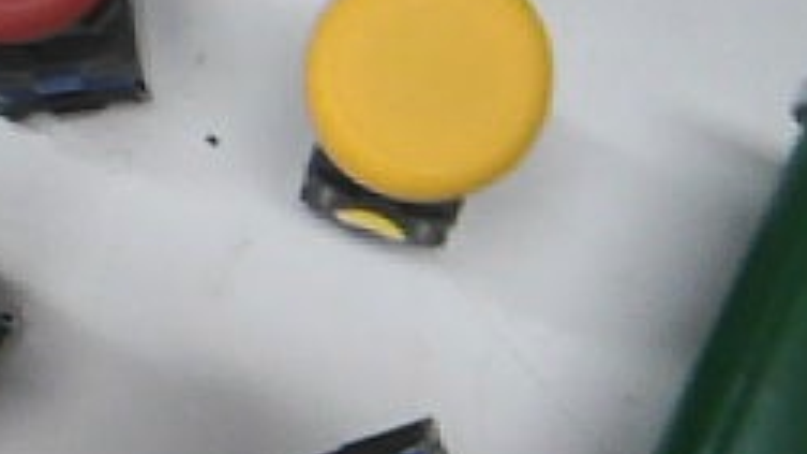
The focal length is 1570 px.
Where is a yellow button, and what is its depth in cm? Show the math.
Location: (429, 69)
Edge pixels: (307, 77), (551, 77)
Size in the image = 551 - 307 = 244 px
True size: about 3.7 cm
Distance = focal length * true size / size in the image = 1570 * 3.7 / 244 = 23.8 cm
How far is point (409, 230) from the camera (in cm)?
27.5
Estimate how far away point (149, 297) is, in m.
0.309
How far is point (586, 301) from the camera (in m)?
0.314
